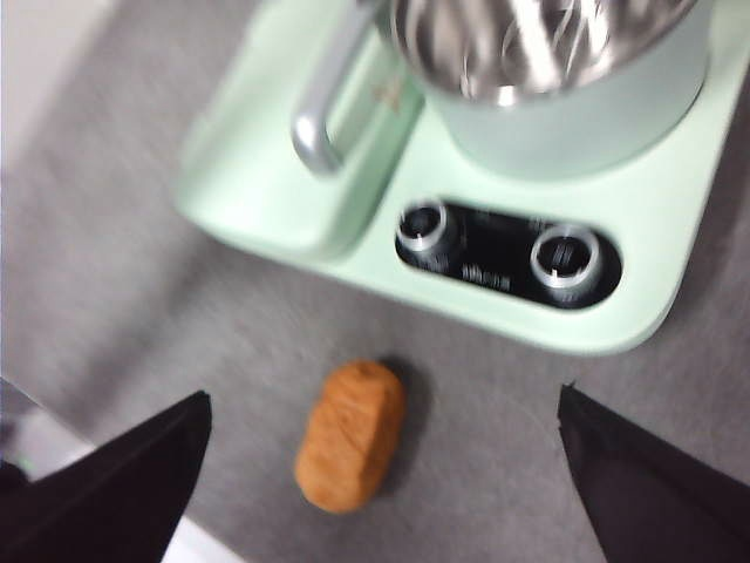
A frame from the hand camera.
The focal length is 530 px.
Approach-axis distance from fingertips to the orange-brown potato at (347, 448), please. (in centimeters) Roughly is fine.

Approx. 15 centimeters

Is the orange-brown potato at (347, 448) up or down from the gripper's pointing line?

Down

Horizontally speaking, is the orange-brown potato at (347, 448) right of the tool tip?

No

